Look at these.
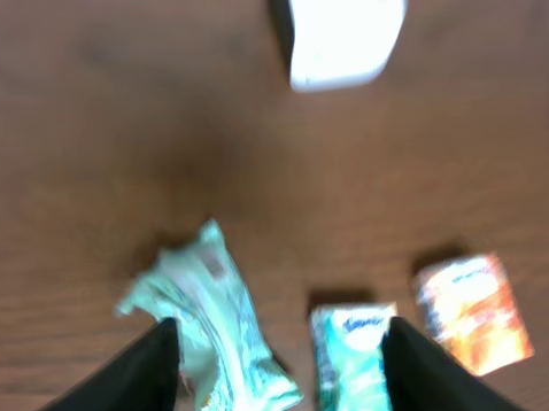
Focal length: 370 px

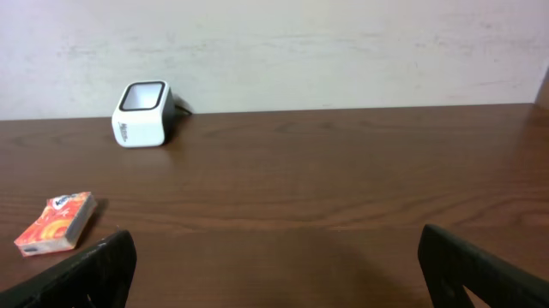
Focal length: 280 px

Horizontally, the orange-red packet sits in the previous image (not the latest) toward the right.
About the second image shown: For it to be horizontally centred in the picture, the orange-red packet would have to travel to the right.
